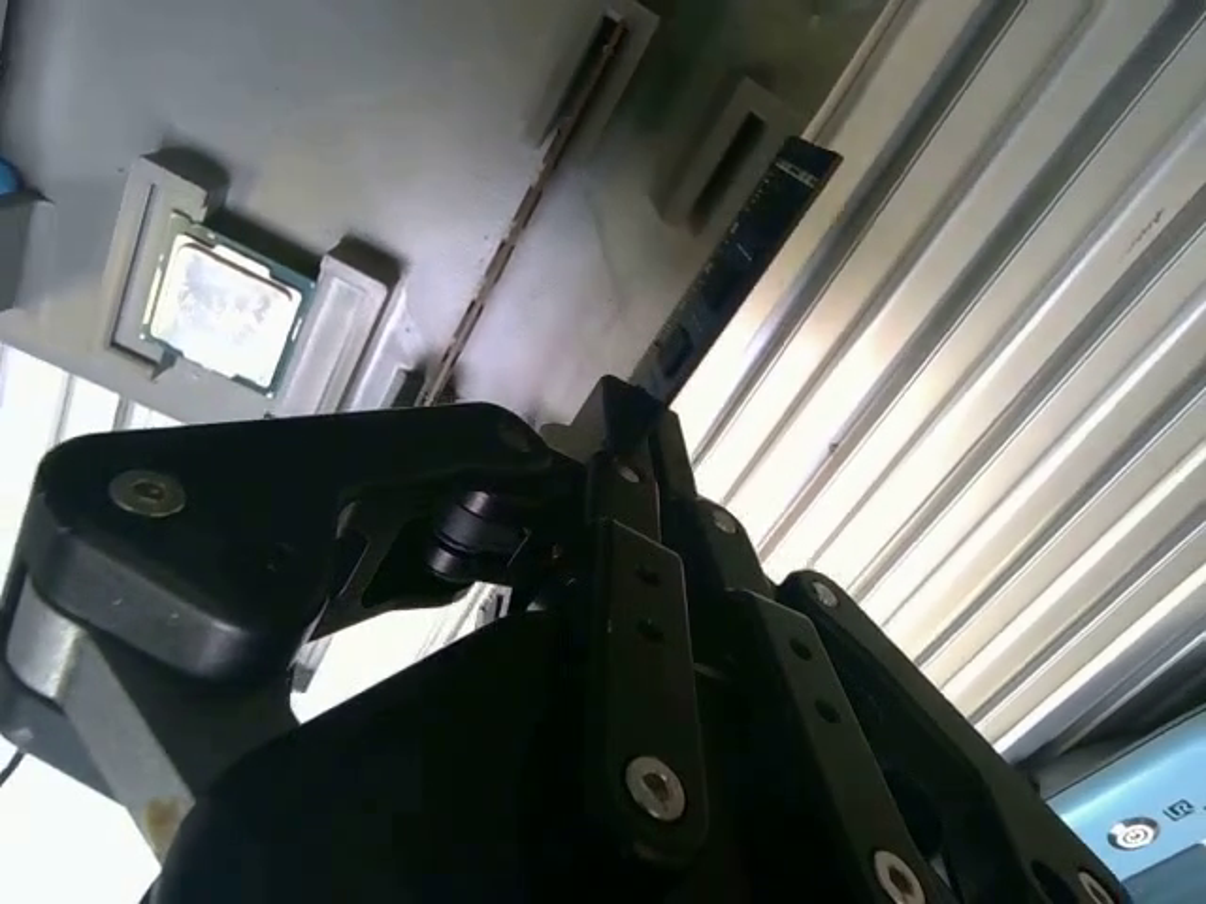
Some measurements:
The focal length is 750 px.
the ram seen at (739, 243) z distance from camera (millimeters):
137
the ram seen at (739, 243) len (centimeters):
5.4
